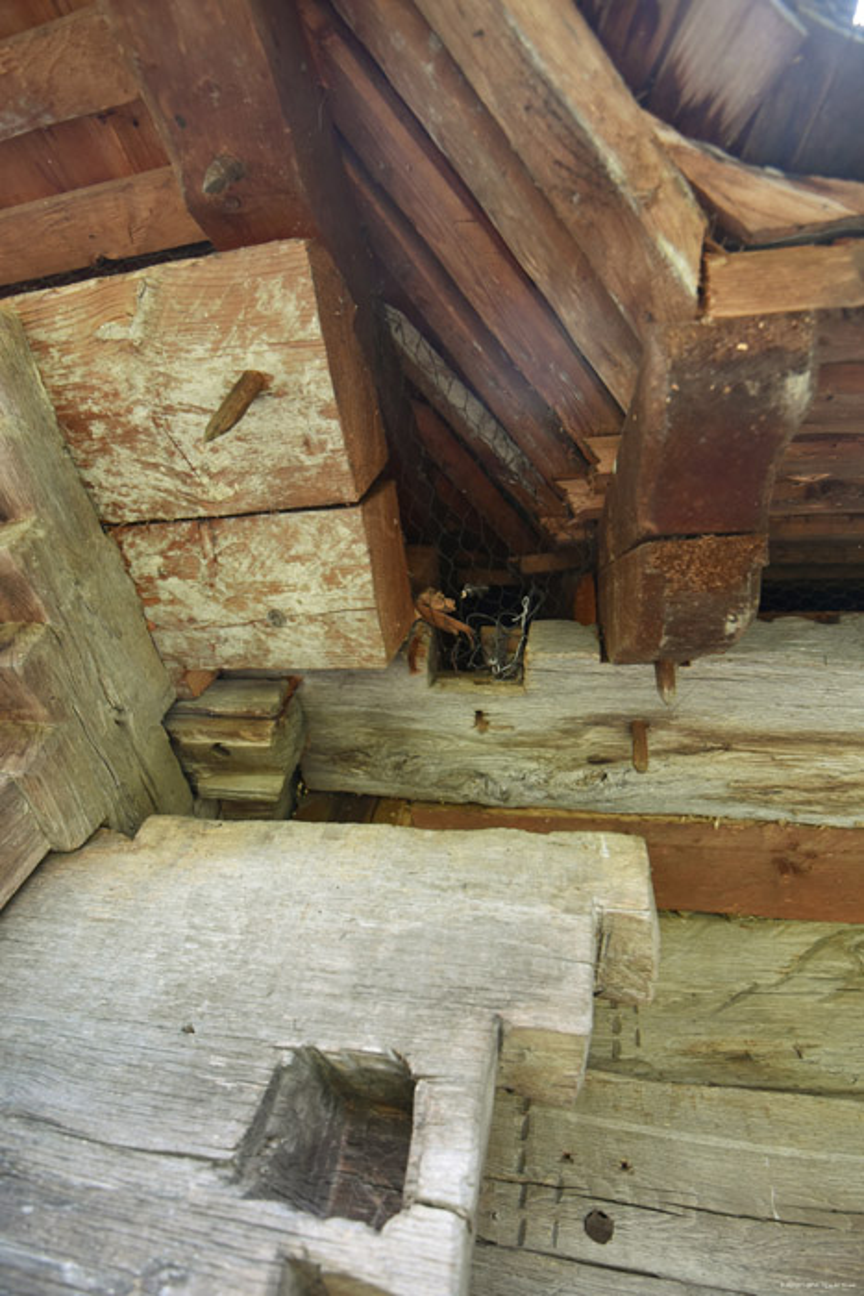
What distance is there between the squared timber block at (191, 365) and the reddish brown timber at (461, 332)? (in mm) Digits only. 334
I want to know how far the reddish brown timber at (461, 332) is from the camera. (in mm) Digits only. 901
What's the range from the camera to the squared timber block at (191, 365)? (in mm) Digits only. 740
